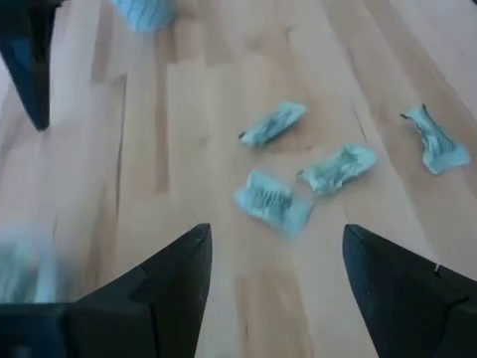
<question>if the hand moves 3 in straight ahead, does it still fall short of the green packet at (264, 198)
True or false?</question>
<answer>true</answer>
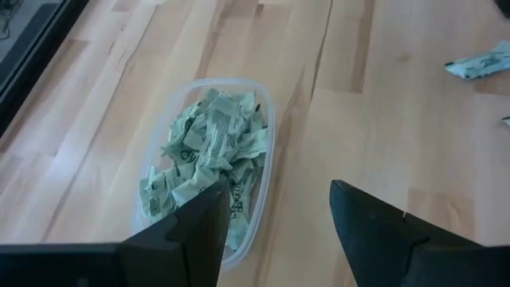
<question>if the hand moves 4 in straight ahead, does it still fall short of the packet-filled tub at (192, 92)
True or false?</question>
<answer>true</answer>
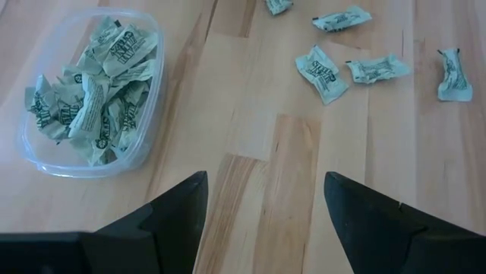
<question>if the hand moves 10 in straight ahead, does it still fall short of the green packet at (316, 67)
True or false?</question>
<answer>false</answer>
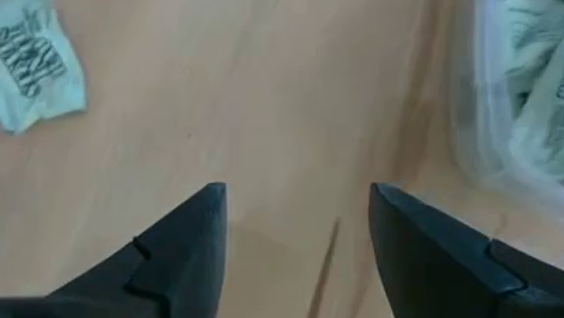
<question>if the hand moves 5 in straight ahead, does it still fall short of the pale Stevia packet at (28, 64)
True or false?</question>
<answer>false</answer>
